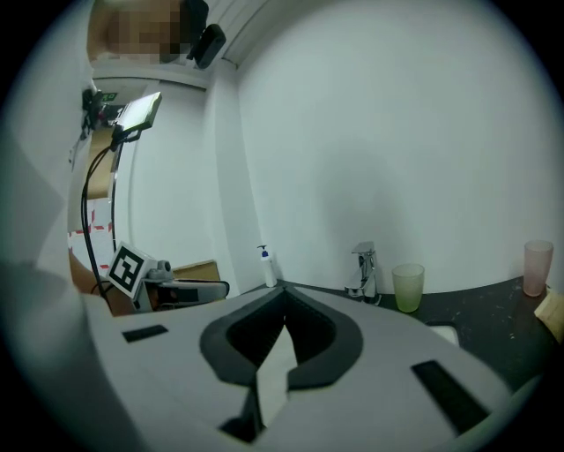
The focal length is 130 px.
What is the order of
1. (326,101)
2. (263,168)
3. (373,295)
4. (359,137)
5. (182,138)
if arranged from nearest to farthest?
(373,295)
(359,137)
(326,101)
(263,168)
(182,138)

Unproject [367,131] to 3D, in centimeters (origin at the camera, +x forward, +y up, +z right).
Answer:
(32.1, 27.7, 25.6)

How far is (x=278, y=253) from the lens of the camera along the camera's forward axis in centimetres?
65.8

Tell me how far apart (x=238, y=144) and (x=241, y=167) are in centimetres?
16.8

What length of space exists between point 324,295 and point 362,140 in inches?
17.63

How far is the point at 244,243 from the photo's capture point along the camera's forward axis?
678 mm

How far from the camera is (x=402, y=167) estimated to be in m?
0.273

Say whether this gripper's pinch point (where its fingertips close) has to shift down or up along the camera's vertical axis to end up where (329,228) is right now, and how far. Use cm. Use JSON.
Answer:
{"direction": "up", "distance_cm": 3.3}

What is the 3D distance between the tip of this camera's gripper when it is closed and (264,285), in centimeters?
60.2

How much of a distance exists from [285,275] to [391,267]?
47.2cm

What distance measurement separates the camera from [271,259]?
2.313 ft

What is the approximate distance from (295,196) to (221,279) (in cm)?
72.6

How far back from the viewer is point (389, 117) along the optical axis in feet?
0.869

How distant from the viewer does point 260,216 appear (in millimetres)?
735

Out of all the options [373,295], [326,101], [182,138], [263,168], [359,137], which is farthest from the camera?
[182,138]

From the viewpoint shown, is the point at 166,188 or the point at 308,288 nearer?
the point at 308,288

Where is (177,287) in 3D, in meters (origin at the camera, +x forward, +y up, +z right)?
(0.150, -0.093, -0.152)

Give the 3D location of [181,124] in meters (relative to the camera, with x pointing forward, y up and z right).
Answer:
(0.793, 0.810, -0.841)

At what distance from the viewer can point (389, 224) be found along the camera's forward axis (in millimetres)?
315

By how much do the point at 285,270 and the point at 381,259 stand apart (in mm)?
434

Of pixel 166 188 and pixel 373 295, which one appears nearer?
pixel 373 295

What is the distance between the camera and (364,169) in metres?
0.348

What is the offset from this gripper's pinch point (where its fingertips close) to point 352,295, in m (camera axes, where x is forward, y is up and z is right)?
(0.122, -0.093, 0.146)

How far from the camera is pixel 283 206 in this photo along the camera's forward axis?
60.1cm

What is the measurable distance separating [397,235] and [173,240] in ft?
3.699

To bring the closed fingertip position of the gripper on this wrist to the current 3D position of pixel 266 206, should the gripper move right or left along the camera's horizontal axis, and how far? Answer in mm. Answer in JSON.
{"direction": "left", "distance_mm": 80}

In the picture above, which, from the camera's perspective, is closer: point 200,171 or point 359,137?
point 359,137
